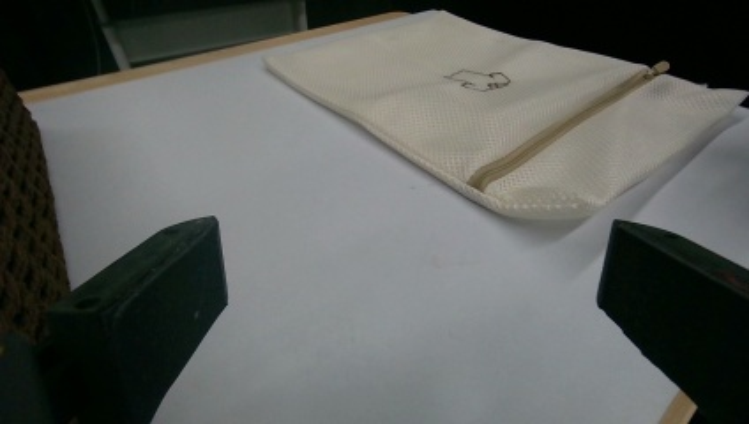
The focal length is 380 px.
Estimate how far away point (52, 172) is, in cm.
28.6
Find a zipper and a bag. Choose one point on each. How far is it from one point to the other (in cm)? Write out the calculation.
Zipper: pixel (497, 168), depth ≈ 28.1 cm
Bag: pixel (539, 122), depth ≈ 33.3 cm
Gap across the image ≈ 7.1 cm
Depth gap = 33.3 − 28.1 = 5.2 cm
Distance = √(gap across the image² + depth gap²) = √(7.1² + 5.2²) = 8.8 cm
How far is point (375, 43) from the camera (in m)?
0.491
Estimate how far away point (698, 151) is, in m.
0.324
